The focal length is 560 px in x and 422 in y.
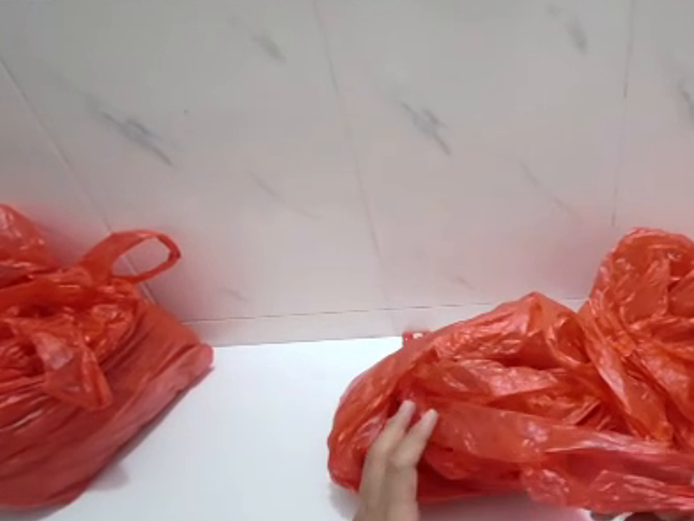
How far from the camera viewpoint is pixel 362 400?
0.444m

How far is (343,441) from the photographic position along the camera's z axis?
42.5cm

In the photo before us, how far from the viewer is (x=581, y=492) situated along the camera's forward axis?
0.271 metres

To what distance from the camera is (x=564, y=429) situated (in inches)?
12.06

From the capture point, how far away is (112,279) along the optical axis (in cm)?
62.5

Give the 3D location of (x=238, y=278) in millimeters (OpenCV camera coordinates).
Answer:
(-111, 29, 686)

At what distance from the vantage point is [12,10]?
1.773 feet

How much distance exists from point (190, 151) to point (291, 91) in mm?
123

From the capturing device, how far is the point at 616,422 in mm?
360

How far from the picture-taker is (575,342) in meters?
0.405

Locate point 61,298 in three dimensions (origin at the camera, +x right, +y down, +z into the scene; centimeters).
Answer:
(-22.8, 4.7, 56.5)

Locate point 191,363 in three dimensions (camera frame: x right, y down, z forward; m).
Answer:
(-0.154, 0.147, 0.658)

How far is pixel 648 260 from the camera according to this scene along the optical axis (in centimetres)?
43.2
